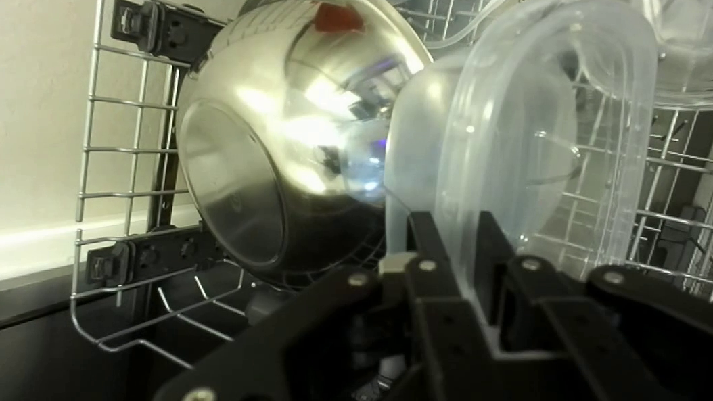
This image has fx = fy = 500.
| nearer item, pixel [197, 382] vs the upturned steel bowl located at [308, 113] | Pixel [197, 382]. |
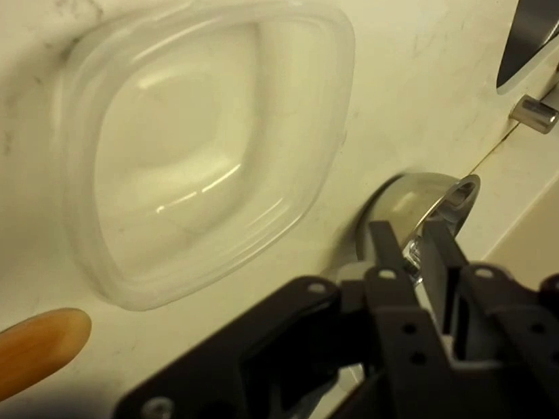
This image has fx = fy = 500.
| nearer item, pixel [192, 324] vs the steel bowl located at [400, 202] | Pixel [192, 324]. |
